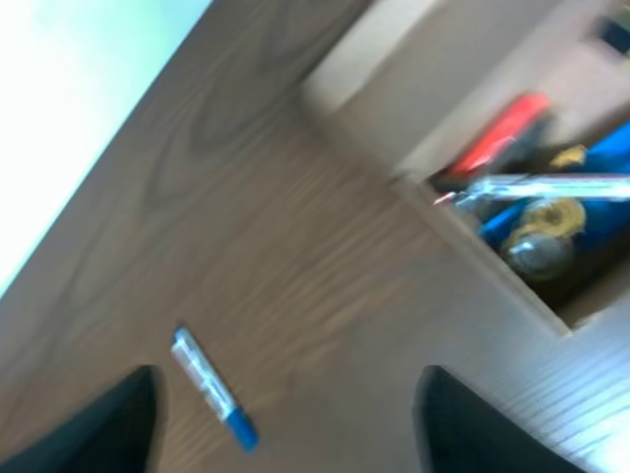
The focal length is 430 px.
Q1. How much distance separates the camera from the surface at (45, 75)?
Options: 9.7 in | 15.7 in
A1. 15.7 in

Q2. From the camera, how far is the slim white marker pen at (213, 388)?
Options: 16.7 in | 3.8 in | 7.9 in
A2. 16.7 in

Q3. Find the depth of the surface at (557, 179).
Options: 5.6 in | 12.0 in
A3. 12.0 in

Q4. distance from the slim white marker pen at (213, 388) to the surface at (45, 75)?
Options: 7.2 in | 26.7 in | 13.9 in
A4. 13.9 in

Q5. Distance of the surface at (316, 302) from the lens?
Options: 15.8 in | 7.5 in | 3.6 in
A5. 15.8 in

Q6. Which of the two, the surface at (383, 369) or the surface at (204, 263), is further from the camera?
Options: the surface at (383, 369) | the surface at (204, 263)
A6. the surface at (204, 263)

